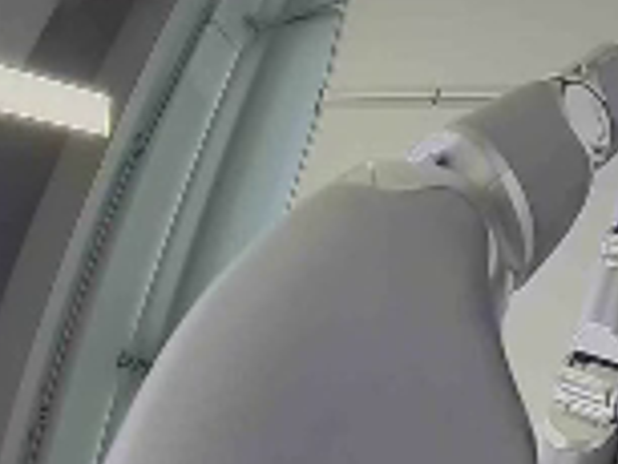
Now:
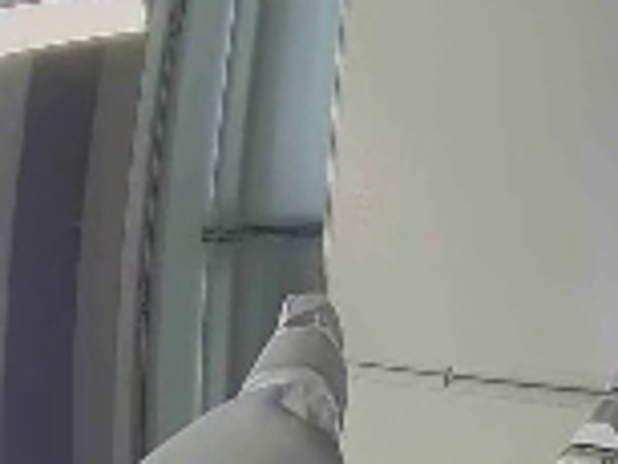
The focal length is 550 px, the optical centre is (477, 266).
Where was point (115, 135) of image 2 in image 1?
[55, 229]
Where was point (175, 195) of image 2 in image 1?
[100, 308]
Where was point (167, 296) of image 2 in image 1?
[70, 409]
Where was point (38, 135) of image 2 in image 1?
out of view
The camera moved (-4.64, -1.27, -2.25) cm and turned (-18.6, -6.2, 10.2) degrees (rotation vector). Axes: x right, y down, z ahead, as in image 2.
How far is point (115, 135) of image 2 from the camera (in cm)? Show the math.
Same point in image 1: (55, 229)
Lens distortion: too large to triangulate
Depth by eye ≈ 152.3 cm
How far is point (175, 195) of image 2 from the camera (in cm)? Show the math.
Same point in image 1: (100, 308)
Lens distortion: too large to triangulate
Depth by eye ≈ 168.9 cm
